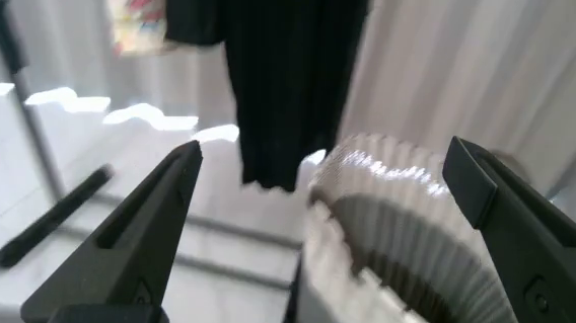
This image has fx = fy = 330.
the point at 310,261 camera depth = 52.8cm
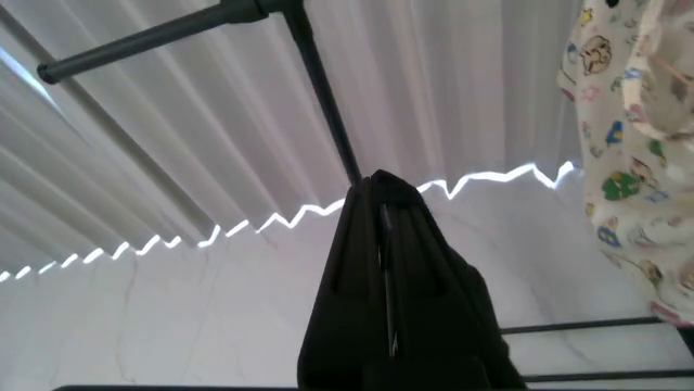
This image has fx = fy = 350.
the point at 128,96 camera depth = 118.0cm
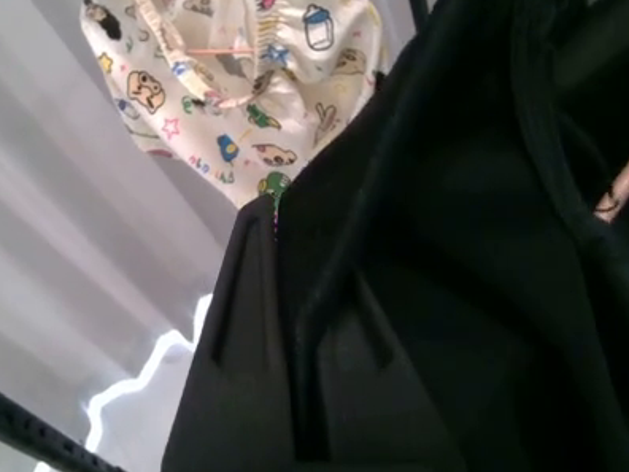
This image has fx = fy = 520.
the point at 124,210 camera depth = 119.0cm
